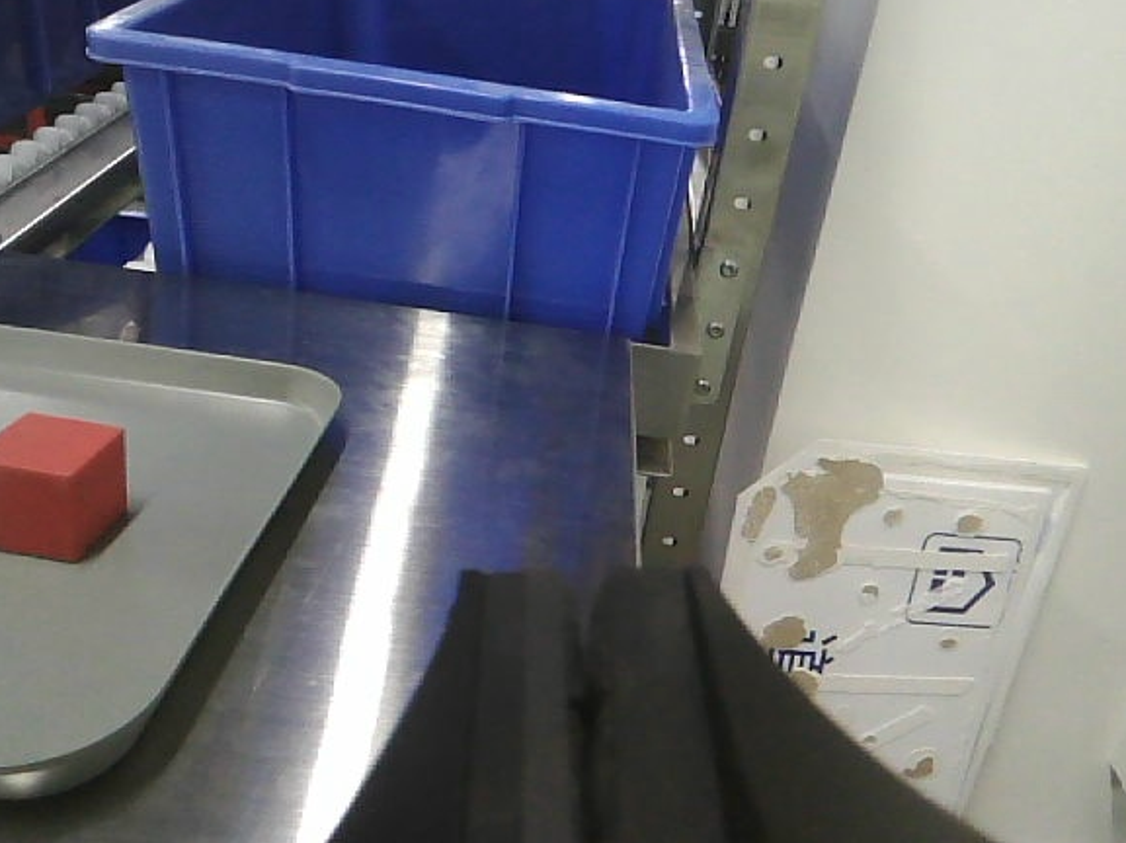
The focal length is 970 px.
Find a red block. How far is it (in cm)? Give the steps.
Location: (47, 482)
Edges: (46, 416), (46, 557)
Size in pixels = 557 - 416 = 141 px
Real size ≈ 4.8 cm
Depth = focal length · real size / size in pixels = 970 · 4.8 / 141 = 33.0 cm
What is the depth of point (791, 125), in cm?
67.2
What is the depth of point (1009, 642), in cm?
91.3
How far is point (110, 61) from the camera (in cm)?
52.8
